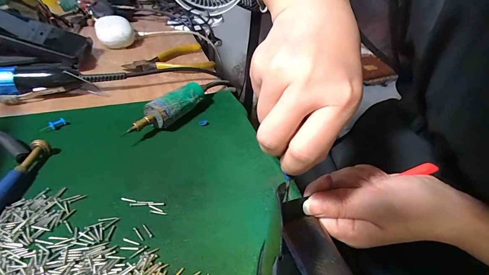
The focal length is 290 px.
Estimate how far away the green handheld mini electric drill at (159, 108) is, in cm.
28.9
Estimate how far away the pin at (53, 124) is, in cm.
27.7
